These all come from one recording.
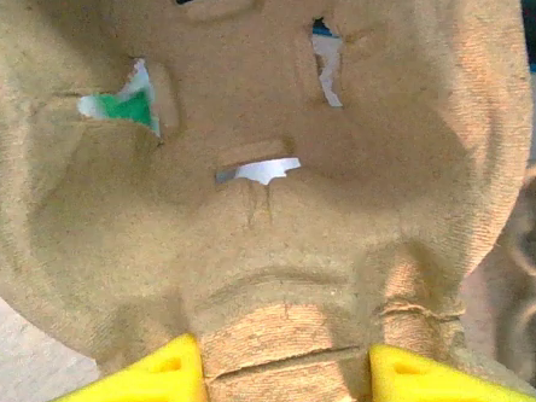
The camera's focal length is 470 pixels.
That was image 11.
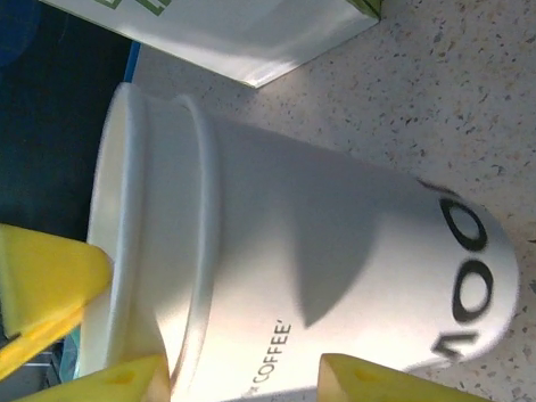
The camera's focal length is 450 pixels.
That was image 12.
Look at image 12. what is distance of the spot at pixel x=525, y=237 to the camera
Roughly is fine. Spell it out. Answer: One hundred sixty-three millimetres
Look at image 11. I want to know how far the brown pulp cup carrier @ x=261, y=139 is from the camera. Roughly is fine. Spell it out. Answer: One hundred twenty-two millimetres
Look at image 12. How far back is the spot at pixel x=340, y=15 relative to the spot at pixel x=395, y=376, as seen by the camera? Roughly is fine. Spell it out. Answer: One hundred fifty-eight millimetres
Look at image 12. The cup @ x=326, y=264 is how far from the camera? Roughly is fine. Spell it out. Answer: One hundred four millimetres
